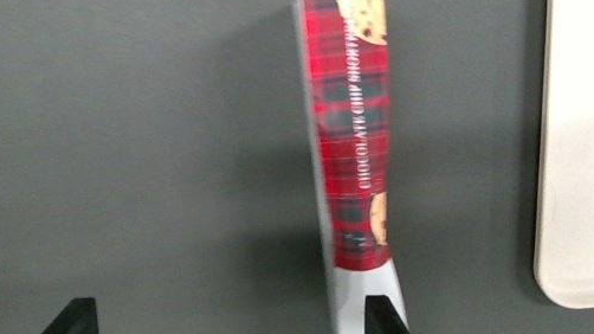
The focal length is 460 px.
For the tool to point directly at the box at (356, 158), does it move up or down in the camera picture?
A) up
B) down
A)
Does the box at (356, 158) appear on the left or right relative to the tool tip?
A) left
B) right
B)
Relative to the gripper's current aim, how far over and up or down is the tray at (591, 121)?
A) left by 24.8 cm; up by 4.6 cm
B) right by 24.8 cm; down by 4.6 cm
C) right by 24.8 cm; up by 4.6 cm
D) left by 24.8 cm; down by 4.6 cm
C)
